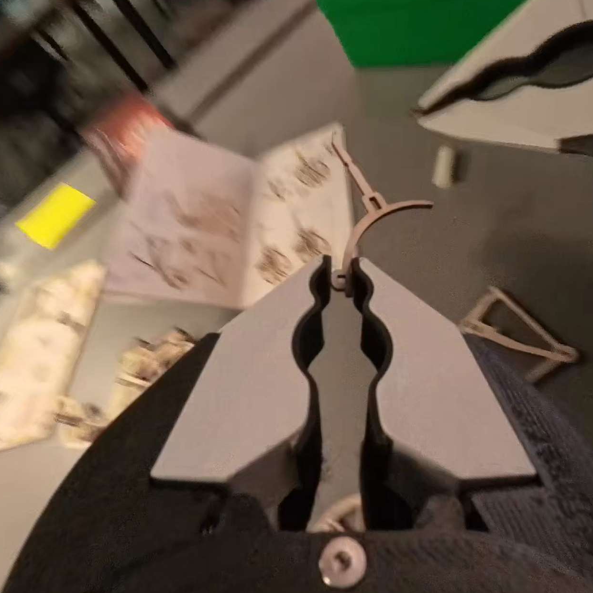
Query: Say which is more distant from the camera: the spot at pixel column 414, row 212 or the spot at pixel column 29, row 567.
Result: Farther: the spot at pixel column 414, row 212
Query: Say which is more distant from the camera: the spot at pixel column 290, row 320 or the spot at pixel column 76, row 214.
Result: Farther: the spot at pixel column 76, row 214
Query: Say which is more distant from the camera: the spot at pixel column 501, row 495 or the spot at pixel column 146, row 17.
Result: Farther: the spot at pixel column 146, row 17
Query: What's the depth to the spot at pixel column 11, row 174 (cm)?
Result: The camera is 343.1 cm from the spot at pixel column 11, row 174.
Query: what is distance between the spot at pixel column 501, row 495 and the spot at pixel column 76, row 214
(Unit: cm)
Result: It's about 54.5 cm.
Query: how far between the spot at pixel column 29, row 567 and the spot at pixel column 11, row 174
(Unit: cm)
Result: Roughly 414.2 cm.
